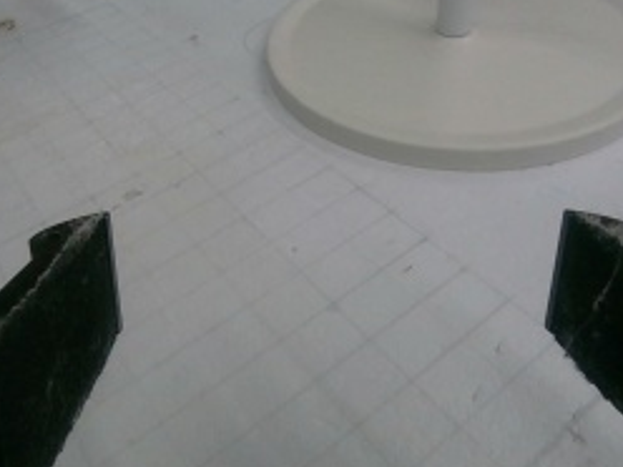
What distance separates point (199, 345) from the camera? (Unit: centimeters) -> About 19.1 centimeters
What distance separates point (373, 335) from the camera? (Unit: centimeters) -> About 19.0 centimeters
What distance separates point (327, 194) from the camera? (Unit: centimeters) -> About 23.8 centimeters
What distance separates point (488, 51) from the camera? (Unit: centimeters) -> About 28.6 centimeters
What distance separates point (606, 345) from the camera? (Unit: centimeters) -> About 8.8 centimeters
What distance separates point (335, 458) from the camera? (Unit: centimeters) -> About 16.3 centimeters
